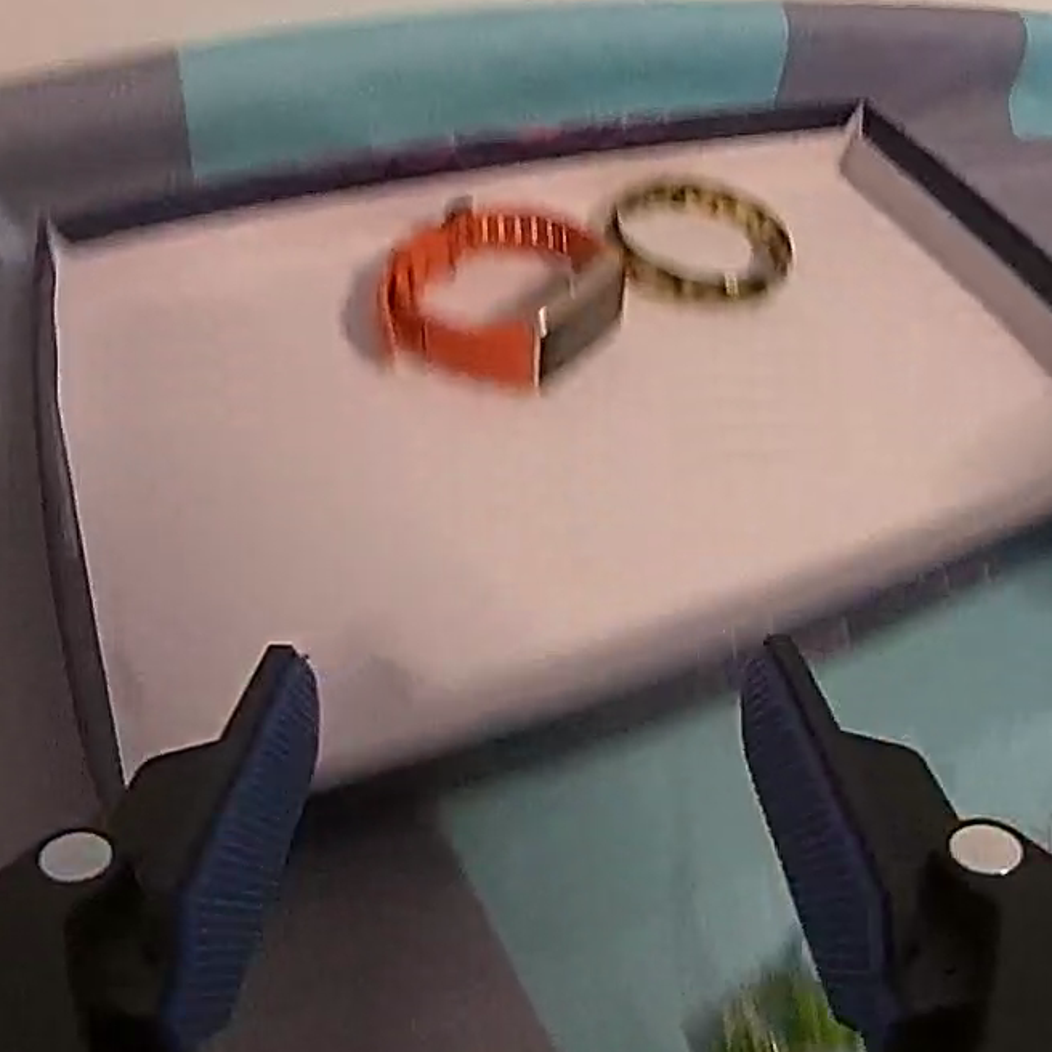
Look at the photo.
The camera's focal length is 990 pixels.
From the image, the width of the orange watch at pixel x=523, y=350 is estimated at 6.6 cm.
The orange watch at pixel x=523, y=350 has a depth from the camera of 25.2 cm.
